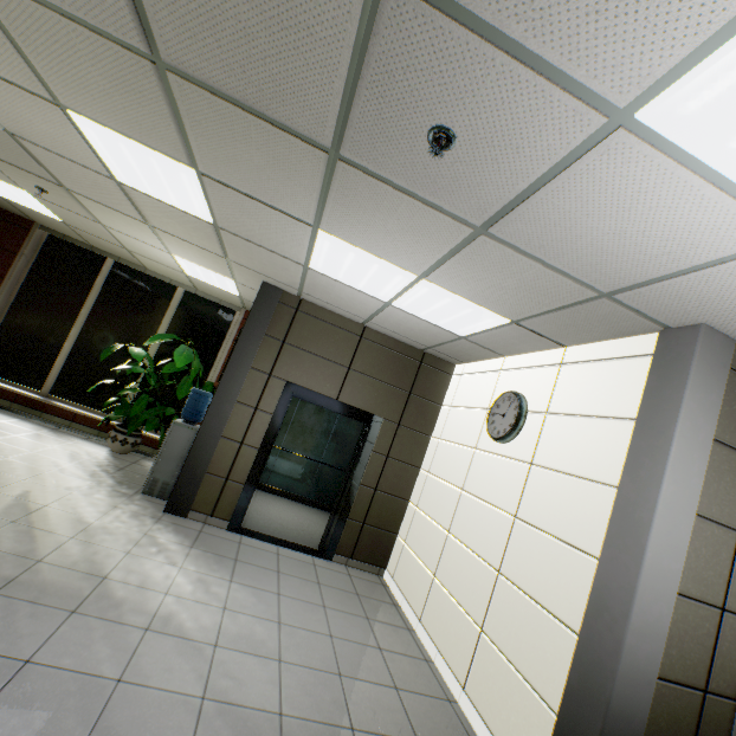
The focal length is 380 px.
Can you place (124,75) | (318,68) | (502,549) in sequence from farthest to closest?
(502,549), (124,75), (318,68)

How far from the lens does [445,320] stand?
13.7ft

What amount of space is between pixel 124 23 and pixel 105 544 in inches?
157

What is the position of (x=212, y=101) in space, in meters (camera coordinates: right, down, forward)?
(-0.88, -1.51, 2.15)

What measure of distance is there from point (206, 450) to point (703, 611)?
496 cm

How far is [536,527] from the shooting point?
10.4 feet

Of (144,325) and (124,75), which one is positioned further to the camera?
(144,325)

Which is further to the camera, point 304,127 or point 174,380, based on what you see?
point 174,380

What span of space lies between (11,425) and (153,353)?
2.40 metres

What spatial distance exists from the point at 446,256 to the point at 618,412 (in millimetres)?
1746

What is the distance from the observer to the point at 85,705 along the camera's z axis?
197 cm

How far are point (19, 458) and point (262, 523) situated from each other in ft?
10.5

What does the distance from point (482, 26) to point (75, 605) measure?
13.1 feet

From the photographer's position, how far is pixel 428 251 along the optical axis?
2.88m

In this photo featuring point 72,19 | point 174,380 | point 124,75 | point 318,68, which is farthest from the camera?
point 174,380

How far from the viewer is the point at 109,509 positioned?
4283 millimetres

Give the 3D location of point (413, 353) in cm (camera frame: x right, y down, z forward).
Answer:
(69, -22, 576)

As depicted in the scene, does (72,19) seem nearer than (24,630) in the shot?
Yes

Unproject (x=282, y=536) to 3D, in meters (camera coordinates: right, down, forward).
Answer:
(-1.24, 2.44, 5.43)

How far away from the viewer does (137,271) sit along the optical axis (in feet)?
24.8

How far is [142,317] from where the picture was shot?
296 inches

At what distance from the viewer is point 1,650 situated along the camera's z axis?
82.8 inches

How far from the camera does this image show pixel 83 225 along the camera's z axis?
5.94 metres
